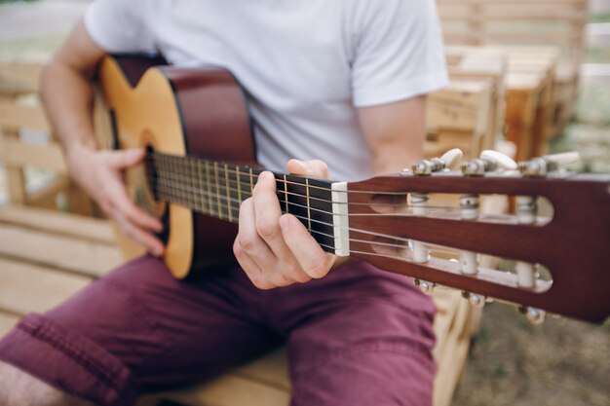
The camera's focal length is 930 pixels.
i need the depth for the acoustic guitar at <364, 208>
68.6 centimetres.
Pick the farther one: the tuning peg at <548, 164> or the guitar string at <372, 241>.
The guitar string.
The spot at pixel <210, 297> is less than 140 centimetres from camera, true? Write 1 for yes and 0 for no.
1
